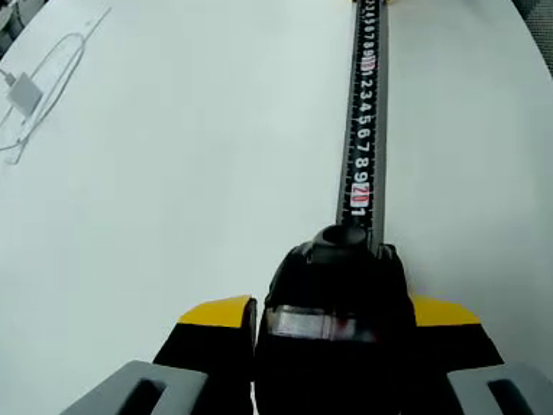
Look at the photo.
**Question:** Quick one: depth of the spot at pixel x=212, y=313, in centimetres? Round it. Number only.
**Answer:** 10

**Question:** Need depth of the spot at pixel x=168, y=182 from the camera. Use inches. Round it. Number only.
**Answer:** 8

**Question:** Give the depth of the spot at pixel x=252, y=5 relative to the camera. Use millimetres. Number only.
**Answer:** 275

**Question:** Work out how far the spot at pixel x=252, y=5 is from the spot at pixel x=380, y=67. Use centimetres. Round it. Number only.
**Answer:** 17

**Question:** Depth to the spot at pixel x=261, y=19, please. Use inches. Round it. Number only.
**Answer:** 10

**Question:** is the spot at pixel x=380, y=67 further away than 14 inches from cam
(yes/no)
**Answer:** No

